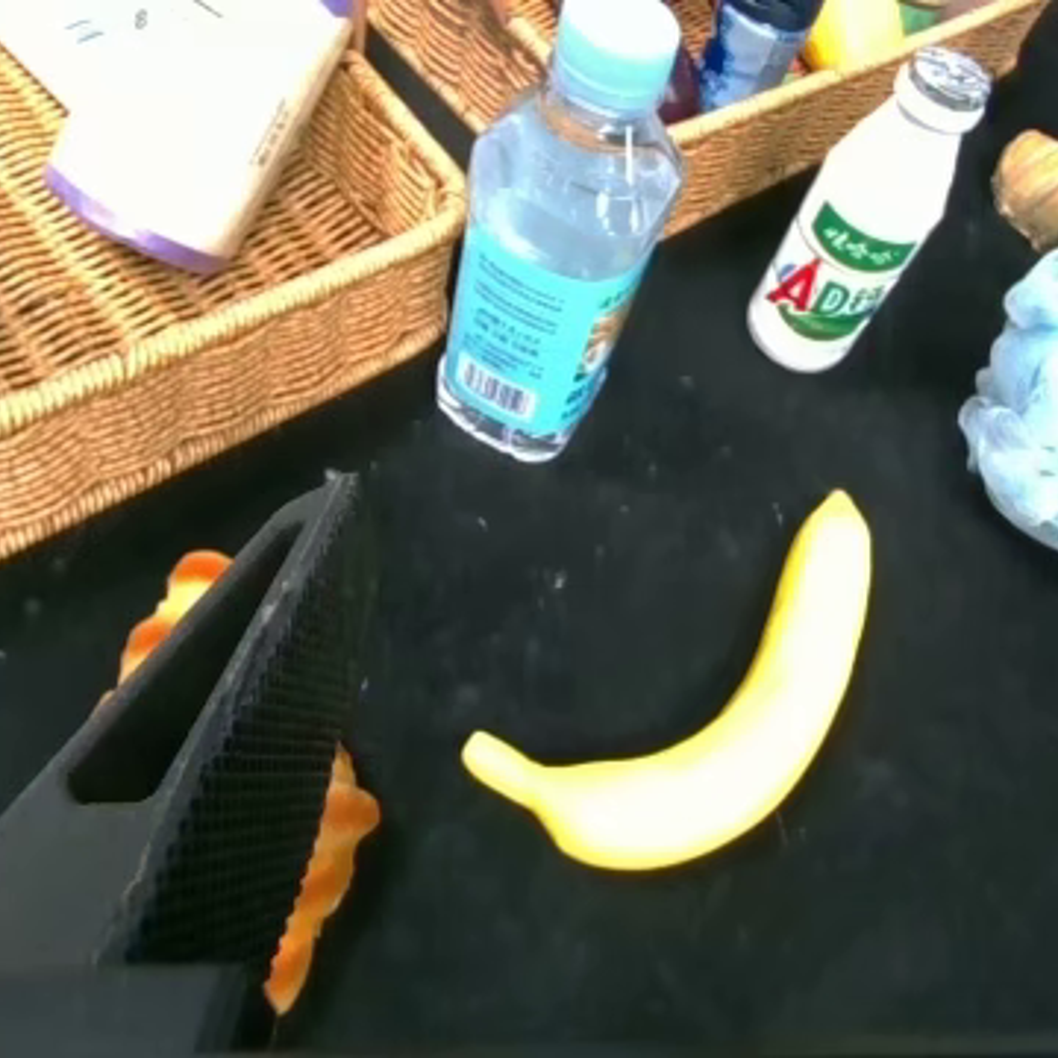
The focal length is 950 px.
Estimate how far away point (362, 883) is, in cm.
28.6
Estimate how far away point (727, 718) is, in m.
0.319
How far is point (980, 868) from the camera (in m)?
0.342
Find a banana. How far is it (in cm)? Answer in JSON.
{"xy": [636, 812], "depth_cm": 29.2}
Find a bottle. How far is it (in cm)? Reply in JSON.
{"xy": [871, 216], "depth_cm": 36.6}
